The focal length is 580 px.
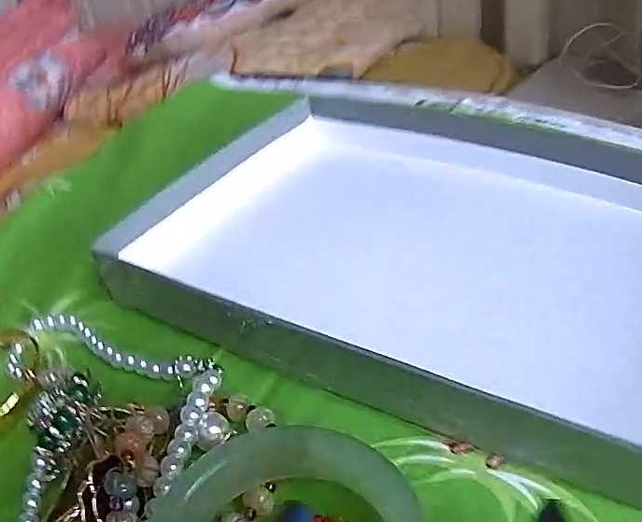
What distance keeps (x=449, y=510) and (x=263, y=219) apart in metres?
0.18

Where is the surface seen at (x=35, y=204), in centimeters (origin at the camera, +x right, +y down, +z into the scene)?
(-20.6, -4.9, 37.8)

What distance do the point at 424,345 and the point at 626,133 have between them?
232mm

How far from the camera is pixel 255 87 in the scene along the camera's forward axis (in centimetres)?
47.9

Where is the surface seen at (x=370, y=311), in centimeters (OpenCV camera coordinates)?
(2.0, 2.0, 22.7)

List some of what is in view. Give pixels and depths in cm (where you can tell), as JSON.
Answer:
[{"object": "shallow silver box", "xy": [379, 377], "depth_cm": 17.5}, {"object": "pale jade bangle", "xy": [278, 450]}]

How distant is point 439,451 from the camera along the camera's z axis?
0.17 metres

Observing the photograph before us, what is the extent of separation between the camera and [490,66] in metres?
0.90

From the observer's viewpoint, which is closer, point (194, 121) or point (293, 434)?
point (293, 434)

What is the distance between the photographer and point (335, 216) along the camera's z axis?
285mm

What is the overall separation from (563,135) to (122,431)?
0.790 feet

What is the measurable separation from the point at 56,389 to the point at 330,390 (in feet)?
0.37

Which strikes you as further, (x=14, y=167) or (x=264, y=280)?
(x=14, y=167)

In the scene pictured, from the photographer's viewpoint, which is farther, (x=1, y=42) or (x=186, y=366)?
(x=1, y=42)

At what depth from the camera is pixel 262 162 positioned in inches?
12.91

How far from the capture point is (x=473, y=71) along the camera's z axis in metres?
0.87

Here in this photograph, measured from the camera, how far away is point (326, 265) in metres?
0.26

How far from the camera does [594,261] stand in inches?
9.05
